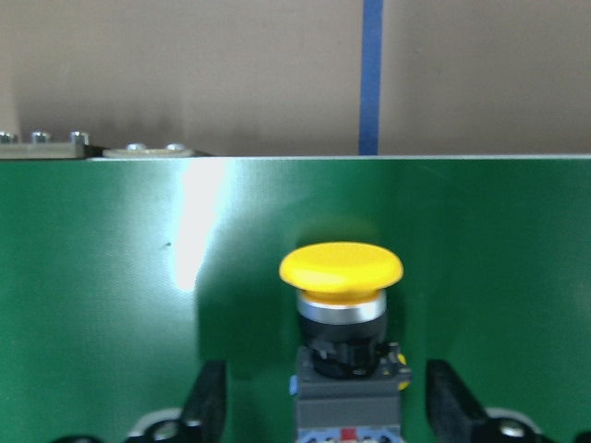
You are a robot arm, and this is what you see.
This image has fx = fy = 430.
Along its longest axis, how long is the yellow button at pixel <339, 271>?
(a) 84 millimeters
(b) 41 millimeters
(b)
